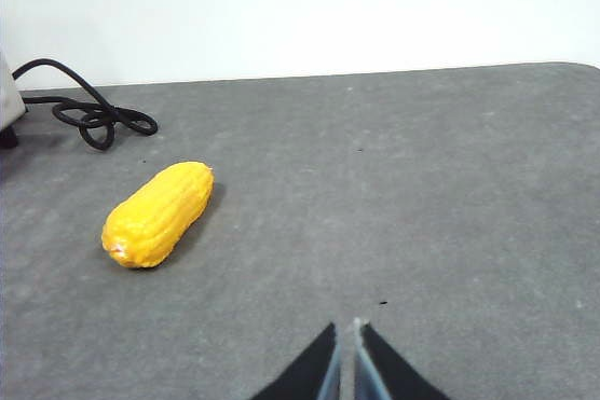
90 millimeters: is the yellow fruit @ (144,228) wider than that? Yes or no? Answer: No.
